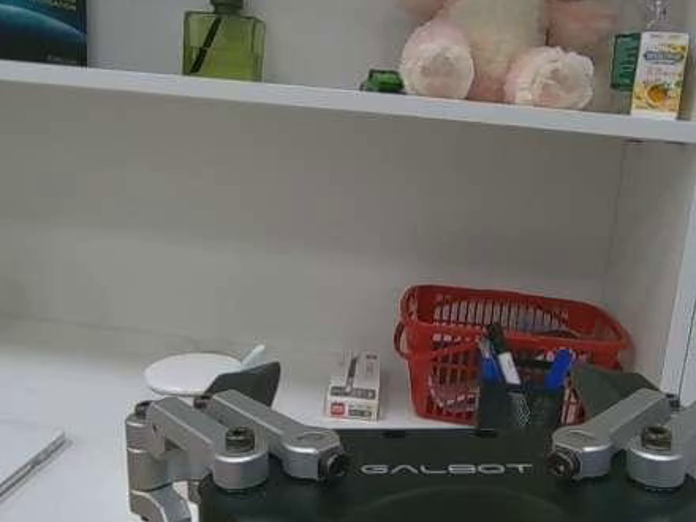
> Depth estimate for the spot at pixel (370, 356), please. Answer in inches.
30.9 in
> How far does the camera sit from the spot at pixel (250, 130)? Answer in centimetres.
79.7 cm
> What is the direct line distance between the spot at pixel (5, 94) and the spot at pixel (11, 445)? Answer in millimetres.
419 mm
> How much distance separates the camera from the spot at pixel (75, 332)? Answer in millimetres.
850 mm
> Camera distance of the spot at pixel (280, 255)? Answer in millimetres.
823 mm
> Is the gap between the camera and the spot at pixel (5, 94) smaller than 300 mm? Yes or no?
no
